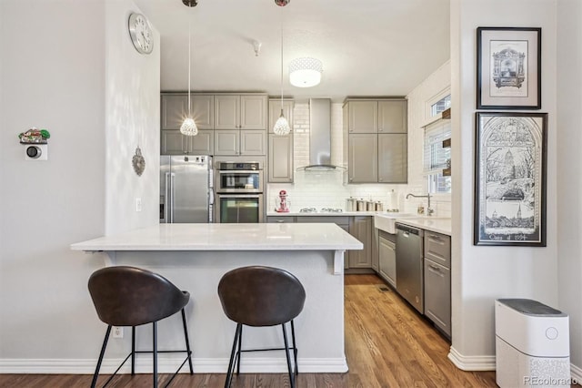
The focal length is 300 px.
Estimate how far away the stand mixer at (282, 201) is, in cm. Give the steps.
Edges: (280, 190), (282, 213)
Actual size ~ 35.2 cm
Size in the image = sqrt((282 - 280)**2 + (213 - 190)**2) = 23 px
Distance from the camera = focal length * actual size / size in the image = 300 * 35.2 / 23 = 459.1 cm
